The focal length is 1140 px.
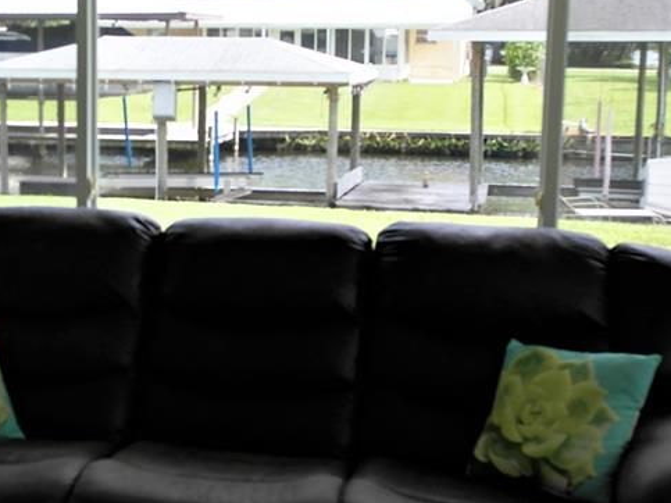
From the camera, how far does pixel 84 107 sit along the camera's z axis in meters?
3.49

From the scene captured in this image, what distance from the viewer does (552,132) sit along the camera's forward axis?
11.1 feet

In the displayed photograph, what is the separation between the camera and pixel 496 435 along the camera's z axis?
274 centimetres

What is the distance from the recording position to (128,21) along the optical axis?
3.49 m

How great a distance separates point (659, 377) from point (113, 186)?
172 centimetres

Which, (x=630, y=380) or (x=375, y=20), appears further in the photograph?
(x=375, y=20)

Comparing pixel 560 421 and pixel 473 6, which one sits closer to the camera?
pixel 560 421

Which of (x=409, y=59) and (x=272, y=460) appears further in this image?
(x=409, y=59)

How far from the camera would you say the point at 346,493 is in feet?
8.42

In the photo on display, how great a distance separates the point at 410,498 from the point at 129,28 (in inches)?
68.7

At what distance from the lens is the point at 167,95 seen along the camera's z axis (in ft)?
11.6

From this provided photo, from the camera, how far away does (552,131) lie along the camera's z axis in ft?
11.1

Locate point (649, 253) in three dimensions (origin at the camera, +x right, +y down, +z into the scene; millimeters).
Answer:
(777, 3, 2971)

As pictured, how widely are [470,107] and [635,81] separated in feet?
1.51

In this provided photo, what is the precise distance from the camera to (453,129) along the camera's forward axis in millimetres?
3438

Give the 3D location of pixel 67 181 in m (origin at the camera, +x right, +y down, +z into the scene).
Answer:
(-0.87, -0.23, 3.61)

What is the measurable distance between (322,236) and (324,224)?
5cm

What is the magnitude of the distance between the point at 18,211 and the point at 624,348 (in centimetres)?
166

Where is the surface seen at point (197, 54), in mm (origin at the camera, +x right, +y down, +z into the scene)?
(-427, -613, 3501)

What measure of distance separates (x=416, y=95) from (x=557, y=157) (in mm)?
445

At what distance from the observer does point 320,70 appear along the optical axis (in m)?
3.44
